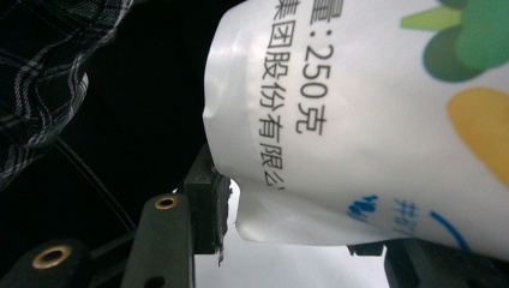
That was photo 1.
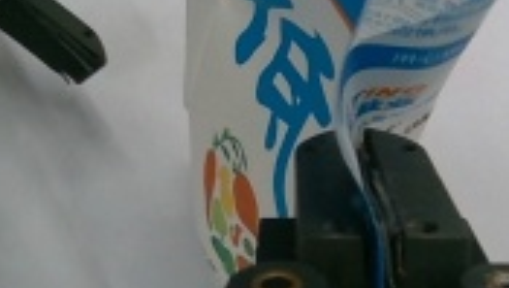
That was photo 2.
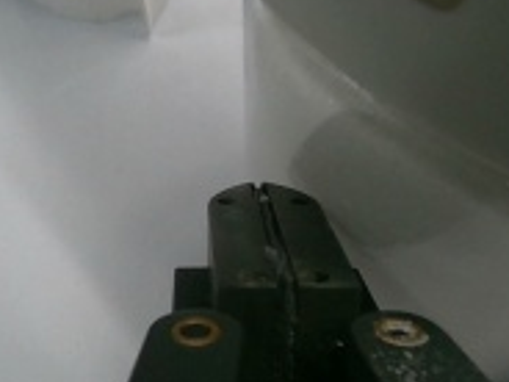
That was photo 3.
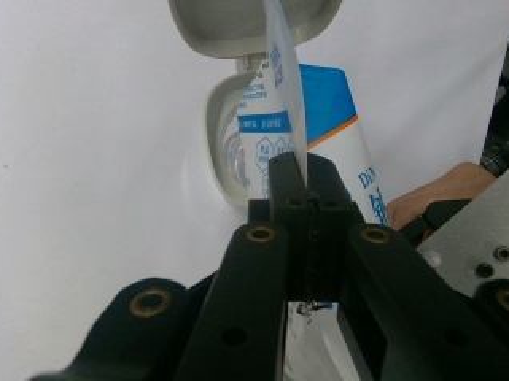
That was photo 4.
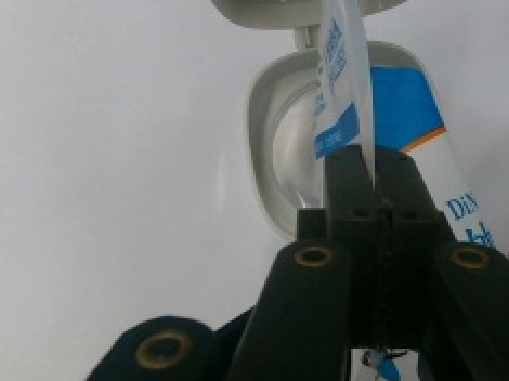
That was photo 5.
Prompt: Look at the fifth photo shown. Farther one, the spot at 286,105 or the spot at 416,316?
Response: the spot at 286,105

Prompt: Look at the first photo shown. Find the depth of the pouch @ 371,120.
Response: 1.9 in

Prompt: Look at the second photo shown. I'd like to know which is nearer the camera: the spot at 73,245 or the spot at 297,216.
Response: the spot at 297,216

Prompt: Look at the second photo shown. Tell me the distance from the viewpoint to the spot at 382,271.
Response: 3.1 in

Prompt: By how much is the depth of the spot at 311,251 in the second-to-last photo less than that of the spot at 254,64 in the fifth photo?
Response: 7.7 in

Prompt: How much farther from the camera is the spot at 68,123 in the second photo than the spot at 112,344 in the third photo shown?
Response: 5.3 in

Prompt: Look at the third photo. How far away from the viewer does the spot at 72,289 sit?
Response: 5.2 in

